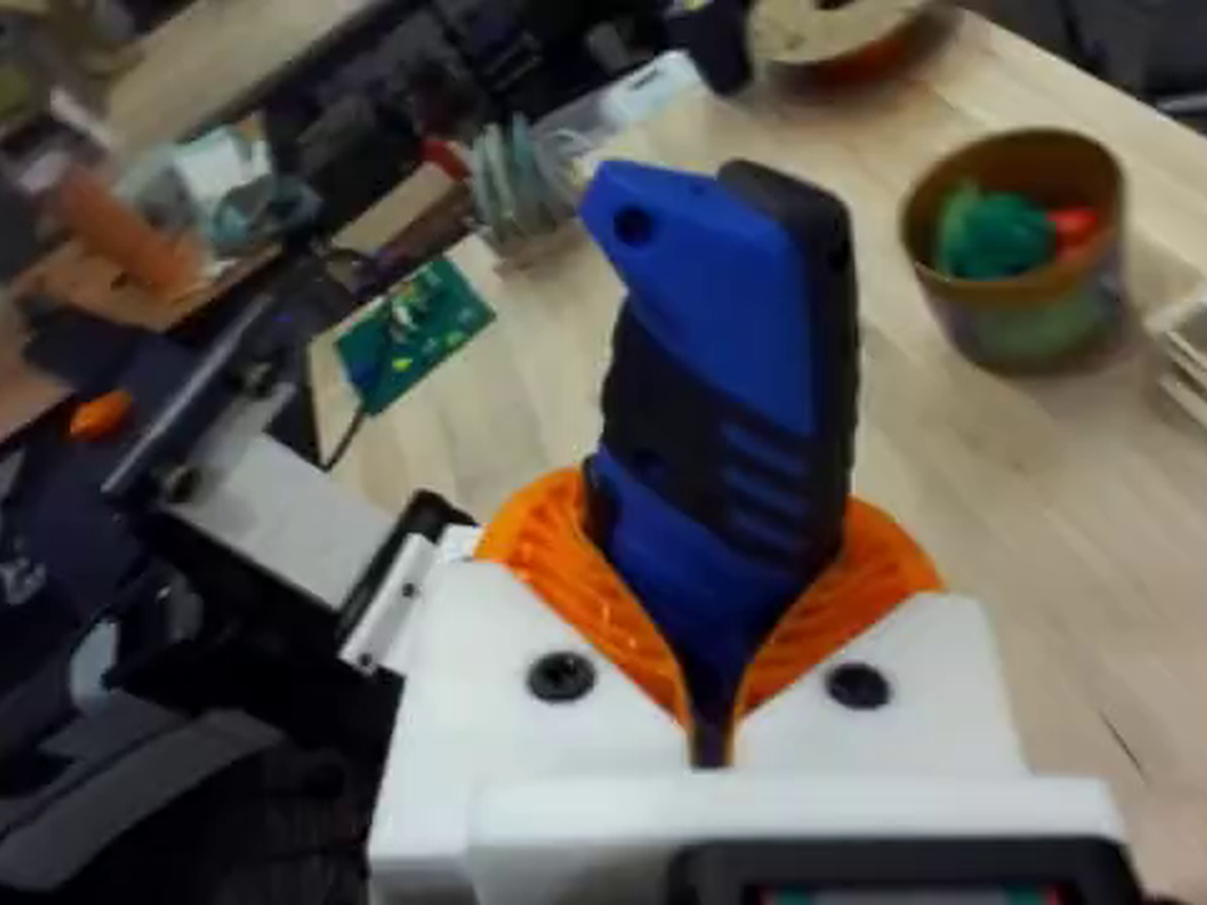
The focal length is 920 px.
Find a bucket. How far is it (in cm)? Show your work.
Position in the image: (1029, 323)
Edges: (1012, 134), (1012, 370)
Size in pixels = 370 − 134 = 236 px
Physical size ≈ 15.7 cm
Distance = focal length × physical size ÷ size in pixels = 920 × 15.7 ÷ 236 = 61.2 cm
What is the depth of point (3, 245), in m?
1.98
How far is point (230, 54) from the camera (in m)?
2.33
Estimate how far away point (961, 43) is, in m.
0.89
